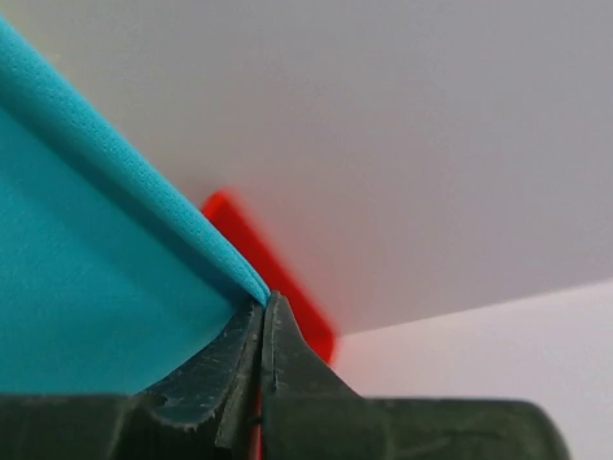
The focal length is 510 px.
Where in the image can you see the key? not in this picture
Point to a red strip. (x=274, y=272)
